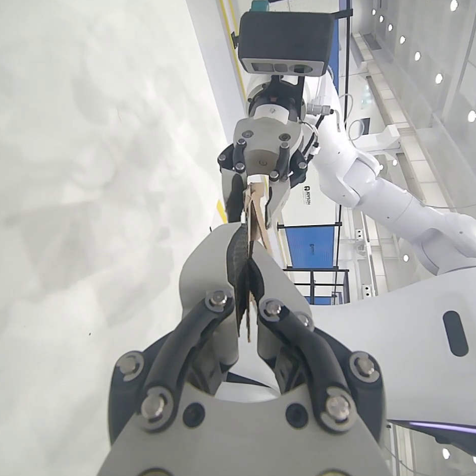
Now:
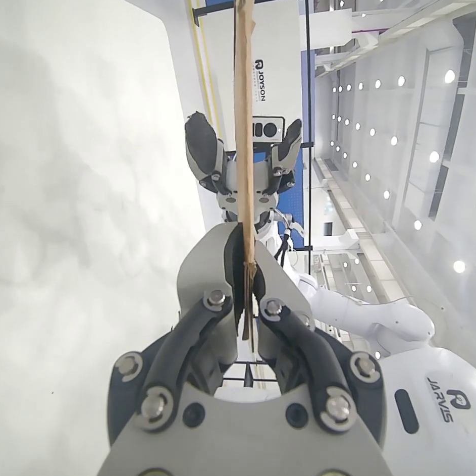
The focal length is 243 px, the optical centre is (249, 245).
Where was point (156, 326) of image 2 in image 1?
[186, 253]
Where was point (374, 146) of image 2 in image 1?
[428, 13]
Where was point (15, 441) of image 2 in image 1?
[61, 388]
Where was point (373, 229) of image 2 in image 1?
[418, 123]
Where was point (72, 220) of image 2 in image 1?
[58, 146]
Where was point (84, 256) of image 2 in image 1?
[85, 189]
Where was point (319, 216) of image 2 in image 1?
[355, 111]
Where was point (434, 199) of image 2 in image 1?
out of view
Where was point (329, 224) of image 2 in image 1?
[366, 121]
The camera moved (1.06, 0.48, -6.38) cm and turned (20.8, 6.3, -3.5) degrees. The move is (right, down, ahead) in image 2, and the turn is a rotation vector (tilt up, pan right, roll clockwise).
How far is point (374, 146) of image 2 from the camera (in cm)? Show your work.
In image 1: (428, 13)
Lens distortion: too large to triangulate
Depth ≈ 597.5 cm
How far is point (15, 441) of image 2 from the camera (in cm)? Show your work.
In image 1: (61, 388)
Lens distortion: too large to triangulate
Depth ≈ 20.2 cm
